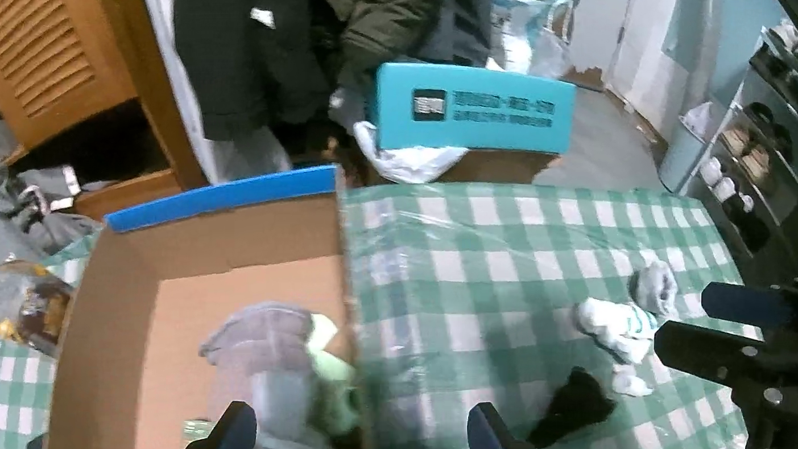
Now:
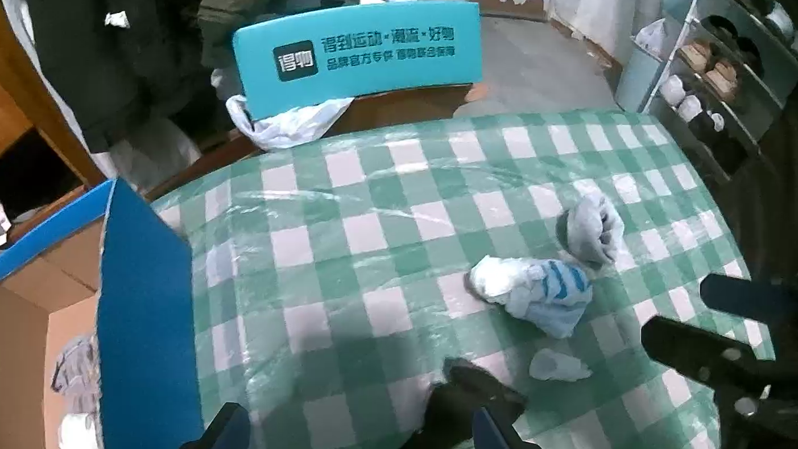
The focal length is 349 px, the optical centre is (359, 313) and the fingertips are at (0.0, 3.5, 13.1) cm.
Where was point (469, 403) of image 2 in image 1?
[591, 398]
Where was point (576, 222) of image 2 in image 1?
[646, 280]
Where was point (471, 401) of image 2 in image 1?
[592, 397]
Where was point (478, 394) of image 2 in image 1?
[591, 393]
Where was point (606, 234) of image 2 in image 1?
[664, 293]
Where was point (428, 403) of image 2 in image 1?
[551, 400]
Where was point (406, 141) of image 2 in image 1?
[528, 198]
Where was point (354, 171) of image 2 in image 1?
[491, 215]
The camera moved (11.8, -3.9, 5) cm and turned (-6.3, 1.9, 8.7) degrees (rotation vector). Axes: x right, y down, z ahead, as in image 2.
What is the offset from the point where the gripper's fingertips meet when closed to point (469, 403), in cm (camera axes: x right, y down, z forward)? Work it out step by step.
Match in image 1: (591, 398)
Lens distortion: too large to triangulate
Depth by eye ≈ 19.6 cm
Right of the camera ≈ 6.5 cm
Down from the camera ≈ 5.4 cm
Offset = (right, down, depth) − fingertips = (6.5, 5.4, 19.6) − (0.0, 3.5, 13.1) = (6.5, 1.9, 6.5) cm
If I closed now, would that point be between the fingertips? no
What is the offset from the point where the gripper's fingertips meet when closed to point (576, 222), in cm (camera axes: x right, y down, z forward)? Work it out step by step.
Match in image 1: (646, 280)
Lens distortion: too large to triangulate
Depth by eye ≈ 24.4 cm
Right of the camera ≈ 18.1 cm
Down from the camera ≈ -7.6 cm
Offset = (right, down, depth) − fingertips = (18.1, -7.6, 24.4) − (0.0, 3.5, 13.1) = (18.1, -11.1, 11.3) cm
If I closed now, would that point be between the fingertips? no
